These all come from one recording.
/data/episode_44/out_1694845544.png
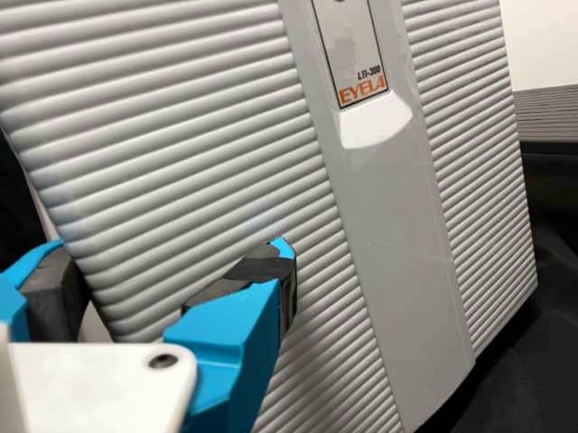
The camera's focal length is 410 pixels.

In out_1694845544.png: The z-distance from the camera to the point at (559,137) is 352 millimetres.
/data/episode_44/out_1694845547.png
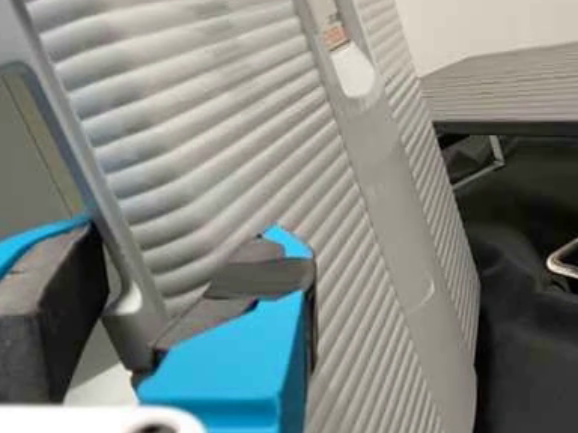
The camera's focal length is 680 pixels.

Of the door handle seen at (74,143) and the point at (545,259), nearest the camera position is the door handle seen at (74,143).
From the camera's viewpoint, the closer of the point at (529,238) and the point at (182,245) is the point at (182,245).
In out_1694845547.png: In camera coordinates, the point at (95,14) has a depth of 130 millimetres.
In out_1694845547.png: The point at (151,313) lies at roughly 142 millimetres from the camera.
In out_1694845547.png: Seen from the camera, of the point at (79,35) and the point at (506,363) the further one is the point at (506,363).
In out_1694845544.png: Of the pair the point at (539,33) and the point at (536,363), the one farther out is the point at (539,33).
